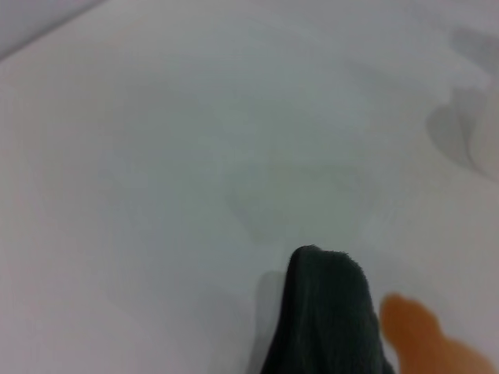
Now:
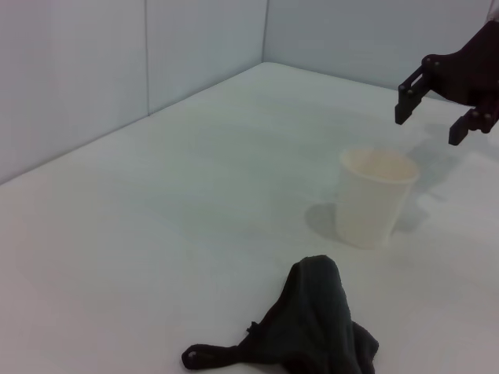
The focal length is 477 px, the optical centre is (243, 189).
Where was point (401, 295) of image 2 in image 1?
out of view
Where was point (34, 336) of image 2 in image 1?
[76, 295]
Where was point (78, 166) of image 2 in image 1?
[121, 27]
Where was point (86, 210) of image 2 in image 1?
[134, 99]
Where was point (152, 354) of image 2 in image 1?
[227, 335]
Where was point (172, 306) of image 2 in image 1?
[250, 261]
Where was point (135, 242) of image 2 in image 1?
[199, 155]
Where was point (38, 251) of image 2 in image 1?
[75, 161]
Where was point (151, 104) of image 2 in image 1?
out of view
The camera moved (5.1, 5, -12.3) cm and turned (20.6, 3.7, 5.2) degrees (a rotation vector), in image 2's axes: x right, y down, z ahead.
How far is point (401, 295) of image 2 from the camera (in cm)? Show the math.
In image 1: out of view, so can't triangulate
Depth ≈ 41.3 cm
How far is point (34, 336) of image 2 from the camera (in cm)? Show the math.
In image 1: (76, 295)
Lens distortion: small
Corrected for the turn = (76, 295) rotated by (-20.6, -3.7, -5.2) degrees = (29, 527)
Shift in y = 527 - 336 = 191 px
Pixels from centre = 527 - 189 = 338 px
Depth = (focal length * move down - pixels from centre * move ahead) / shift = (477 * 5 - 338 * (-12.3)) / 191 = (2385 - (-4157.4)) / 191 = 6542.4 / 191 = 34.3 cm
